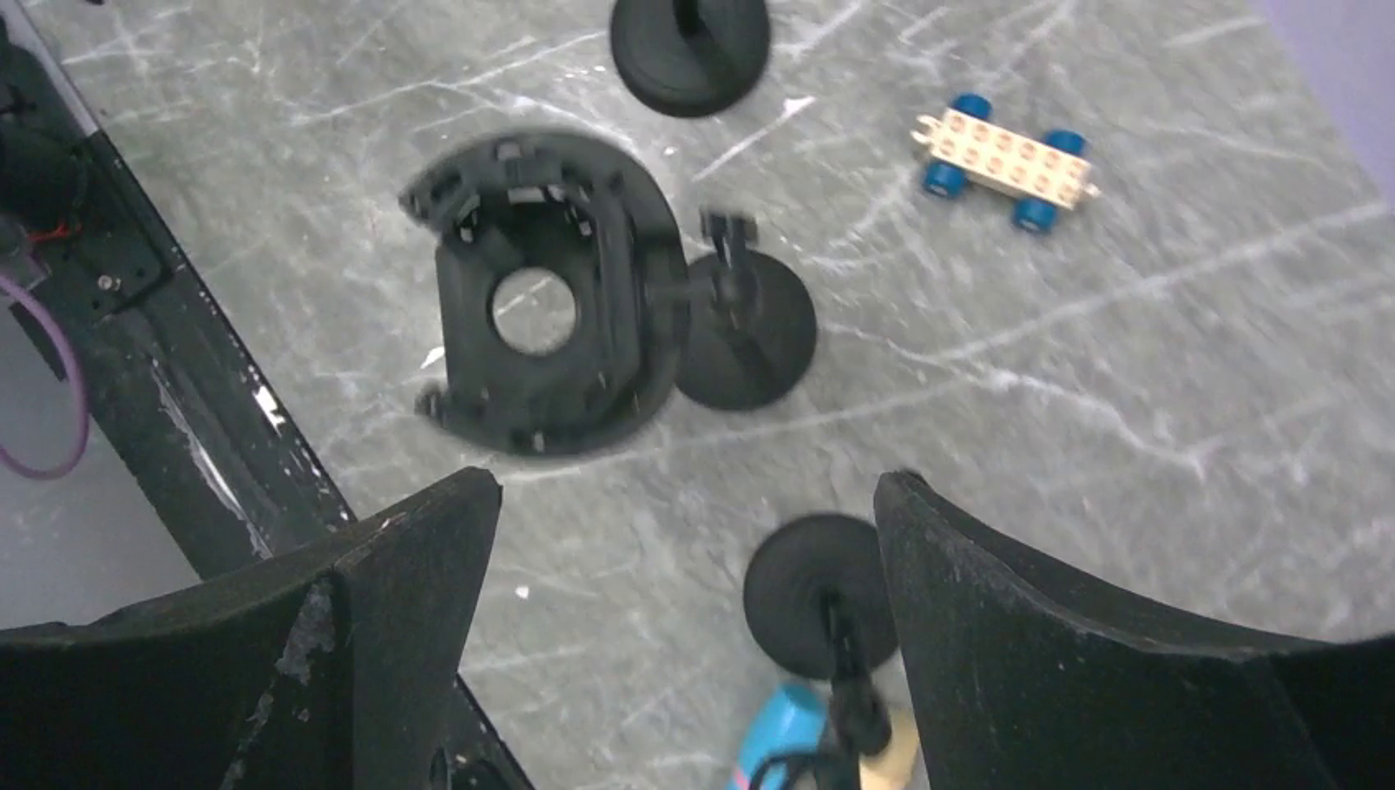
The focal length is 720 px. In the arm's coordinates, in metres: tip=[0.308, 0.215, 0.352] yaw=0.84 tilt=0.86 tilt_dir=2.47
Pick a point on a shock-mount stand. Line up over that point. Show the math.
Shock-mount stand: pixel (690, 45)
Spot straight below the gripper: (739, 415)
Gap right in the picture ≈ -0.033 m
Gap up in the picture ≈ 0.247 m
Picture right, in the arm's axes = (cos(yaw), sin(yaw)) = (cos(0.84), sin(0.84)) = (0.667, 0.745)
Picture up, in the arm's axes = (-sin(yaw), cos(yaw)) = (-0.745, 0.667)
Move = gap right × picture right + gap up × picture up = -0.033 × (0.667, 0.745) + 0.247 × (-0.745, 0.667) = (-0.206, 0.140) m
Target = tip + move = (0.308, 0.215) + (-0.206, 0.140) = (0.102, 0.355) m
Distance to move = √((-0.206)² + 0.140²) = 0.249 m
Lined up to begin with (within 0.02 m)? 0.249 ≥ 0.02, so no
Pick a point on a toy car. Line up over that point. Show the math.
Toy car: pixel (986, 155)
Spot straight below the gripper: (739, 415)
Gap right in the picture ≈ 0.157 m
Gap up in the picture ≈ 0.168 m
Picture right, in the arm's axes = (cos(yaw), sin(yaw)) = (cos(0.84), sin(0.84)) = (0.667, 0.745)
Picture up, in the arm's axes = (-sin(yaw), cos(yaw)) = (-0.745, 0.667)
Move = gap right × picture right + gap up × picture up = 0.157 × (0.667, 0.745) + 0.168 × (-0.745, 0.667) = (-0.020, 0.229) m
Target = tip + move = (0.308, 0.215) + (-0.020, 0.229) = (0.288, 0.444) m
Distance to move = √((-0.020)² + 0.229²) = 0.230 m
Lined up to begin with (within 0.02 m)? 0.230 ≥ 0.02, so no
